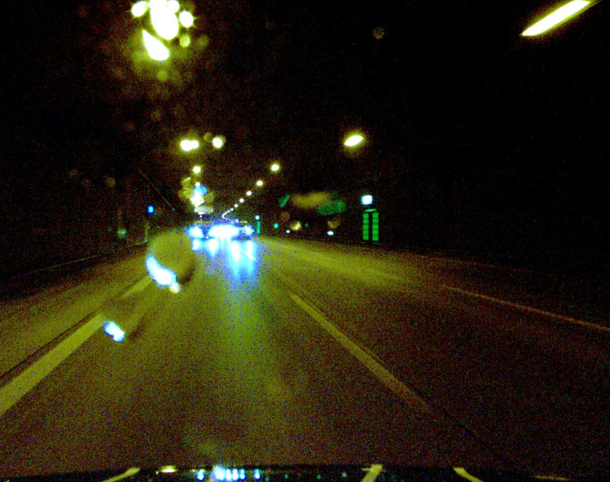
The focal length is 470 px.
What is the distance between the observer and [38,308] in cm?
922

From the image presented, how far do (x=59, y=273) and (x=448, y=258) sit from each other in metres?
14.9

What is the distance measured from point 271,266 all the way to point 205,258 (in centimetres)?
538

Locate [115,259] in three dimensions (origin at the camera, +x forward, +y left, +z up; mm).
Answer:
(21322, 9054, -920)

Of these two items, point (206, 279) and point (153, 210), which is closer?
point (206, 279)

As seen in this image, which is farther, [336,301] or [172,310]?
[336,301]

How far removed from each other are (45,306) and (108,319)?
2404 mm

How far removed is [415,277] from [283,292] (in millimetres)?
4442

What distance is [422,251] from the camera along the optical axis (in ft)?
78.6

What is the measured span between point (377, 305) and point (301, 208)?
4456 centimetres

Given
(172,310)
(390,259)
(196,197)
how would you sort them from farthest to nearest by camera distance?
(196,197), (390,259), (172,310)

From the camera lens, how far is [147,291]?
1141cm

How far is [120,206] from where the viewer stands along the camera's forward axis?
1074 inches

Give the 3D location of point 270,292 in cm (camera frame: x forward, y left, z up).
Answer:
(1139, 88, -123)

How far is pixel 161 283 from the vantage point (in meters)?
13.0

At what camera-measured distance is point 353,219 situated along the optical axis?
3588cm

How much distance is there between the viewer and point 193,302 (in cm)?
989

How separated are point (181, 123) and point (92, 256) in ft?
29.6

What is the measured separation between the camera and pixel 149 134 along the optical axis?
17059mm

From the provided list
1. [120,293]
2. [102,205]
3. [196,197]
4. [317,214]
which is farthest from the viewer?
[196,197]

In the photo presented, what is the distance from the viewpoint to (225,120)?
15.0m

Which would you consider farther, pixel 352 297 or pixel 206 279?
pixel 206 279

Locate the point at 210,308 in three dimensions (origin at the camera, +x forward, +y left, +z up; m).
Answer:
(9.18, 1.90, -1.34)
